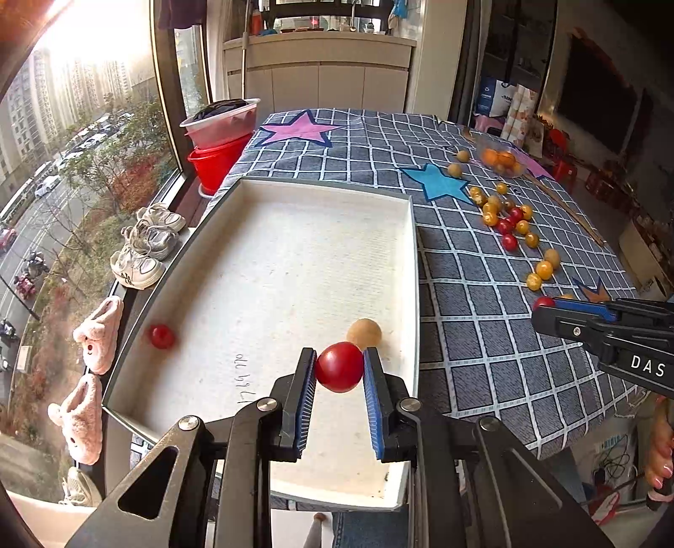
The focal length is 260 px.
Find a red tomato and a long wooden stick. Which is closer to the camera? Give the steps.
Red tomato: pixel (340, 364), depth ≈ 10.9 cm
Long wooden stick: pixel (551, 193), depth ≈ 41.0 cm
Comparison: 10.9 < 41.0
Closer to the camera: red tomato
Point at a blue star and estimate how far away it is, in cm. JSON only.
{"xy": [438, 185], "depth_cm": 36.6}
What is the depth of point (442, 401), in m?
0.174
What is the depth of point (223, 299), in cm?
21.5
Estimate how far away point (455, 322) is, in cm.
21.7
